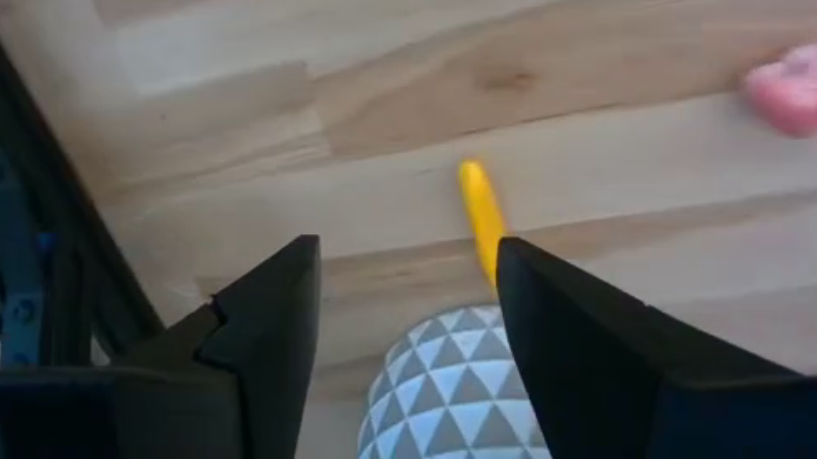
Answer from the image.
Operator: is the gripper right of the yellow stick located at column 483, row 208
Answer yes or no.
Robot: No.
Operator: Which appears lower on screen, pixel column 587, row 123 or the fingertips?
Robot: The fingertips.
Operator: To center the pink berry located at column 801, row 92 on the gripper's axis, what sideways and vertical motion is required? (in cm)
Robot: Right: 12.2 centimetres, then up: 2.1 centimetres.
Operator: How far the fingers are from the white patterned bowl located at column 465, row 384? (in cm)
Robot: Roughly 11.0 centimetres.
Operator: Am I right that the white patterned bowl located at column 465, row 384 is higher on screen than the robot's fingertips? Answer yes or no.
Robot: No.
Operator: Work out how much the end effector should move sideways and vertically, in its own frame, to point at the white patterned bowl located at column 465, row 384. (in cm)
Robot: Right: 2.8 centimetres, then down: 8.7 centimetres.
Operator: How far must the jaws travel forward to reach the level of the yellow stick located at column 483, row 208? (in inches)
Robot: Roughly 3.7 inches.
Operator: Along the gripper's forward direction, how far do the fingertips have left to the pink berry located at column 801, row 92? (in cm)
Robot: Roughly 6.2 centimetres.
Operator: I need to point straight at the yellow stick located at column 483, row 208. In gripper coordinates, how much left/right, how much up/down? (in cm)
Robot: Right: 3.7 centimetres, then down: 3.1 centimetres.
